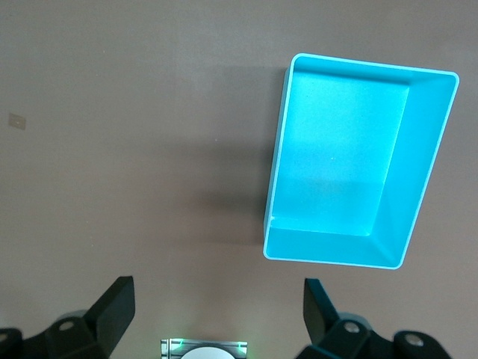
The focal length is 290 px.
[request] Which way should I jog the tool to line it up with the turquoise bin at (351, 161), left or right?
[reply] right
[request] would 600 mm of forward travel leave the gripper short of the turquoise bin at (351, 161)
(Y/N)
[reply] N
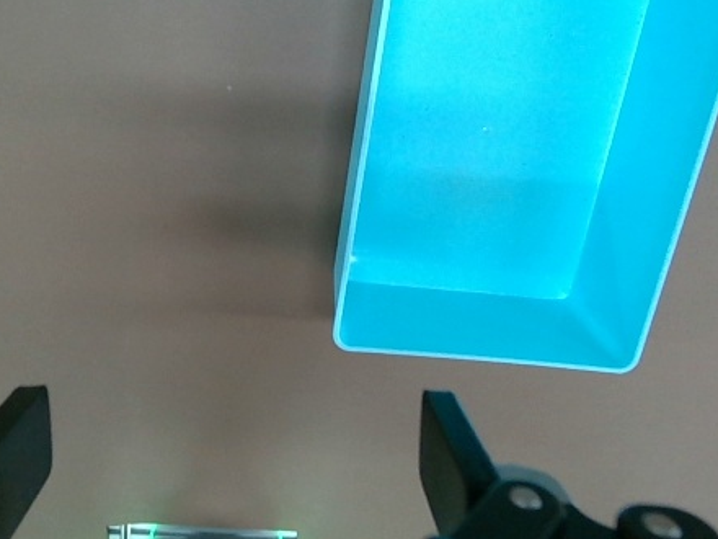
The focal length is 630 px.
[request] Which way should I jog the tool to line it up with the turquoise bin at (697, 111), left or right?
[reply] right
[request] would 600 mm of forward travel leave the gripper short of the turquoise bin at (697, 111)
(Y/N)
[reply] N
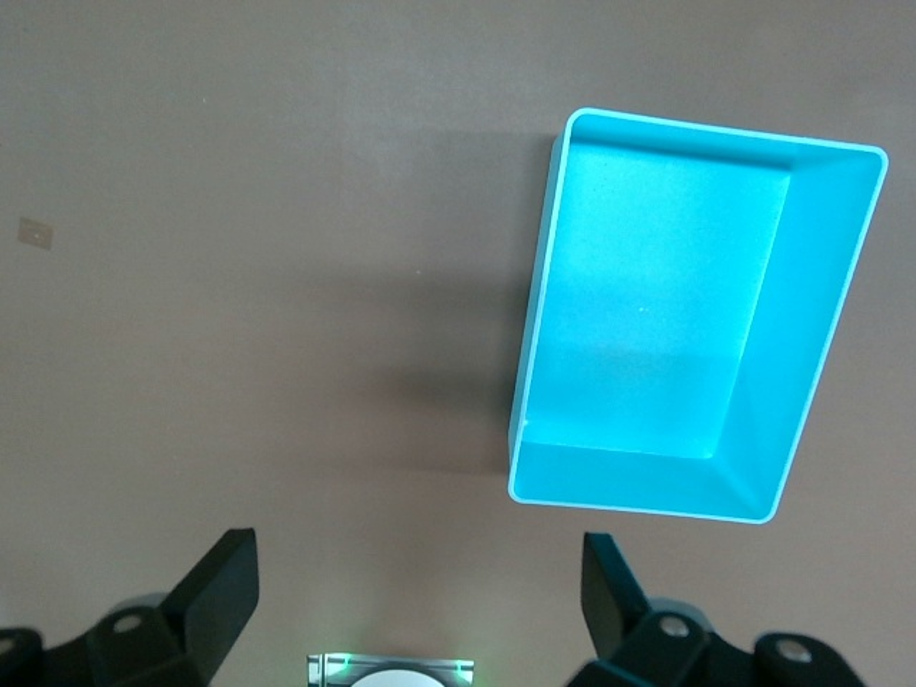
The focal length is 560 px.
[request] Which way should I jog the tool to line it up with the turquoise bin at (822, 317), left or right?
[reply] right
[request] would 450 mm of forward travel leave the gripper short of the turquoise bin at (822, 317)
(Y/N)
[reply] N
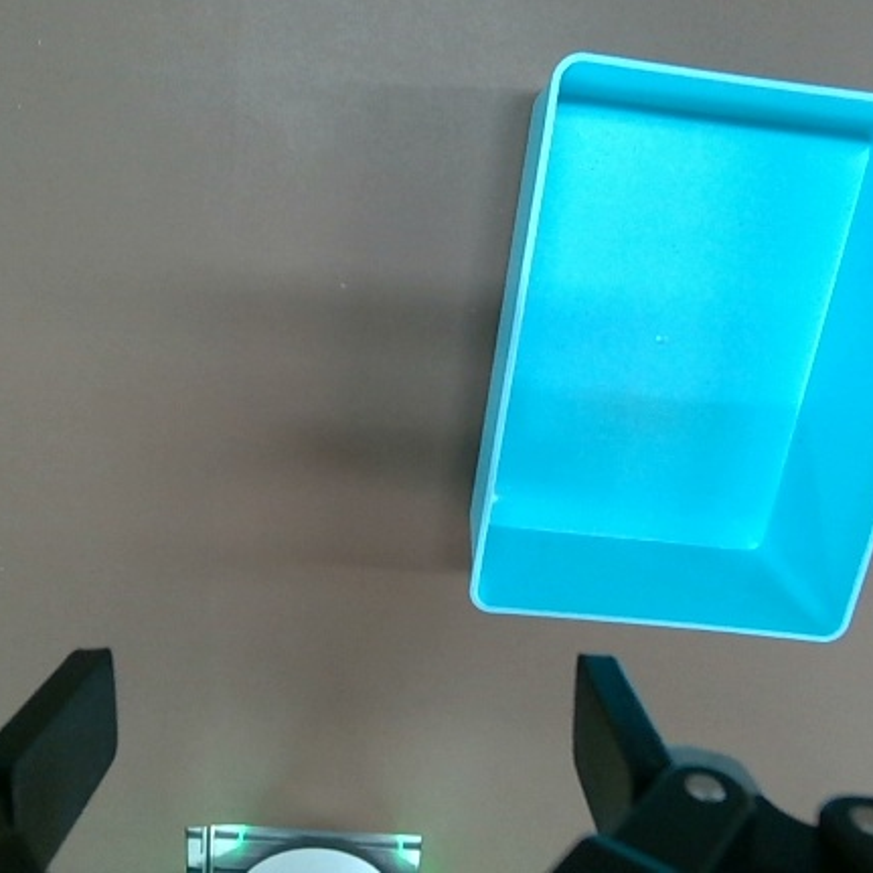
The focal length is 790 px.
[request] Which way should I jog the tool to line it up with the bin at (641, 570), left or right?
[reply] right
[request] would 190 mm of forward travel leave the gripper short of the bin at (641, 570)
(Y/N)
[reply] Y
